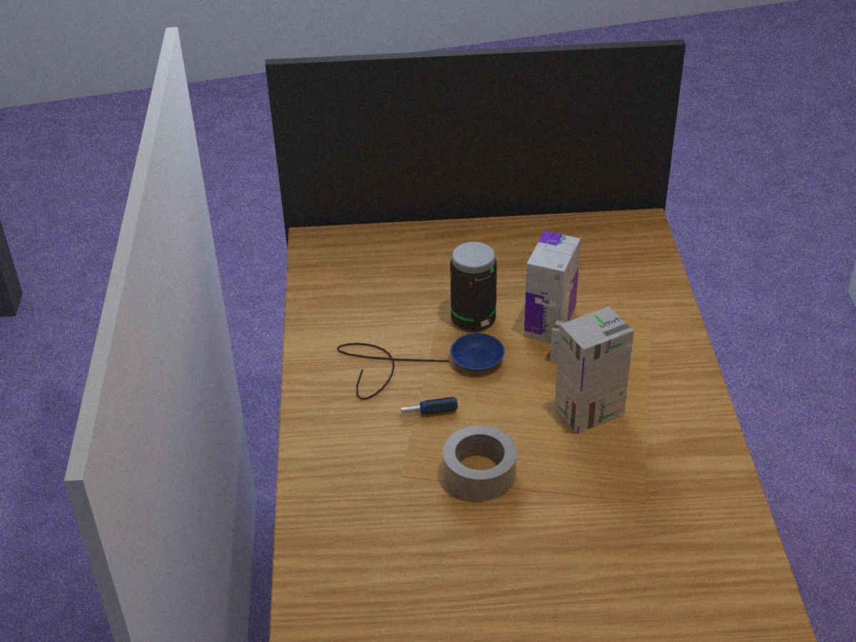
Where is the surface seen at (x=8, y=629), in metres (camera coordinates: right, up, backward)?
(-0.909, -0.669, -2.662)

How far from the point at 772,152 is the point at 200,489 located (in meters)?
2.595

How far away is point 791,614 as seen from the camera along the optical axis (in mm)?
1699

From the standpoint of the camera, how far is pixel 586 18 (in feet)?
15.404

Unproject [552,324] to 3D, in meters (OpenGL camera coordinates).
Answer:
(0.214, -0.007, -2.112)

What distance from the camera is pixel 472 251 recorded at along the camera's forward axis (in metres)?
2.108

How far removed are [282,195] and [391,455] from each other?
68.3 centimetres

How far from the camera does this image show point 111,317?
60.75 inches

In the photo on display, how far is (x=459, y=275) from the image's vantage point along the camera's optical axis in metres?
2.094

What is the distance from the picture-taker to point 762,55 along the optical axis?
178.54 inches

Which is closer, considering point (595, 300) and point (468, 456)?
point (468, 456)

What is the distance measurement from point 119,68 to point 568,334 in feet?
9.729

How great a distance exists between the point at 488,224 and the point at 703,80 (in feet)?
7.445

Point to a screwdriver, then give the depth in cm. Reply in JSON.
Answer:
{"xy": [434, 406], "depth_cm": 199.7}

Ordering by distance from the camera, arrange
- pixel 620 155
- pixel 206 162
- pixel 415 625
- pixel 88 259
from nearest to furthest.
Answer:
pixel 415 625, pixel 620 155, pixel 88 259, pixel 206 162

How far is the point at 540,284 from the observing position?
206.6cm

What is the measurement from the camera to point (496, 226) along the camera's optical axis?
2409mm

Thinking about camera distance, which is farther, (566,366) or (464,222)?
(464,222)
